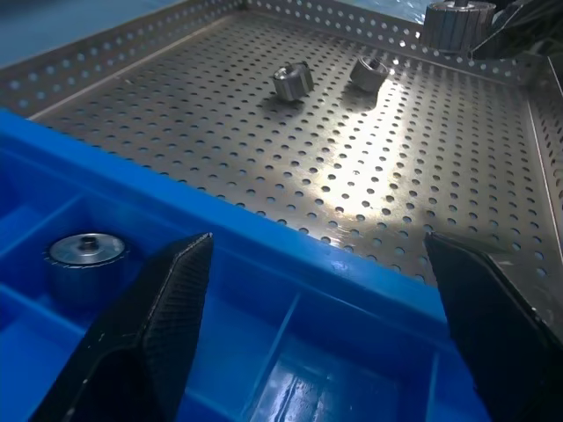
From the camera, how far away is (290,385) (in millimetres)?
150

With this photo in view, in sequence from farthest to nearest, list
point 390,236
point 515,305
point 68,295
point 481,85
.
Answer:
point 481,85 → point 390,236 → point 68,295 → point 515,305

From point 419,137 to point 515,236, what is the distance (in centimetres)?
12.2

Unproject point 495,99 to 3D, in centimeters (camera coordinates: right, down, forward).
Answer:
(25.5, -13.5, 40.2)

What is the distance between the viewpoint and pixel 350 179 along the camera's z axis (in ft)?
0.87

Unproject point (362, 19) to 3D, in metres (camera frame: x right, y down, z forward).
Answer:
(0.115, -0.264, 0.466)

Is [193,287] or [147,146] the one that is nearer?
[193,287]

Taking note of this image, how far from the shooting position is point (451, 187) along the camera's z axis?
0.897ft

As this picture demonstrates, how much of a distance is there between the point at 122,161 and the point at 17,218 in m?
0.08

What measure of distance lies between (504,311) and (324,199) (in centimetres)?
18.4

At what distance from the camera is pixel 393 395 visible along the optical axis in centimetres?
15.1

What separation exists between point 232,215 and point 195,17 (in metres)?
0.38

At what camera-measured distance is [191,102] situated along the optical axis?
320mm

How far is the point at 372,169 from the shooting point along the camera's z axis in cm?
27.8

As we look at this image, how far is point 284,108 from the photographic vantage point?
33.1cm

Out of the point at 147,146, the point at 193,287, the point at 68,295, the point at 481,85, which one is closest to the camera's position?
the point at 193,287

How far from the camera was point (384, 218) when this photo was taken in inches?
9.45

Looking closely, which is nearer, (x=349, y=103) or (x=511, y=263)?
(x=511, y=263)

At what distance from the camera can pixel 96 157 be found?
16.8cm

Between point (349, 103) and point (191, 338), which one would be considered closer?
point (191, 338)

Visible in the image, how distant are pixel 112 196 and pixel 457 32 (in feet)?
0.69

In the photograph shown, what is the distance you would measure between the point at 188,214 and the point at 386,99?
11.62 inches

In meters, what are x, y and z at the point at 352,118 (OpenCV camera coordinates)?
(0.071, -0.092, 0.332)
